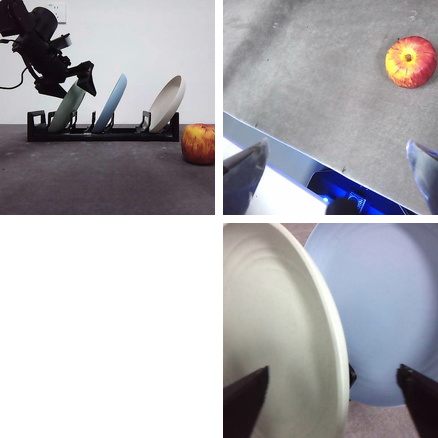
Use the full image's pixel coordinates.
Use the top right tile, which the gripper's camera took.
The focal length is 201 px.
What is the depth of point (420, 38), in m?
0.280
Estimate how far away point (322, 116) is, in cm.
37.5
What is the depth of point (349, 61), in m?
0.391
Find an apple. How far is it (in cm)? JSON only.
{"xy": [411, 62], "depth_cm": 27.8}
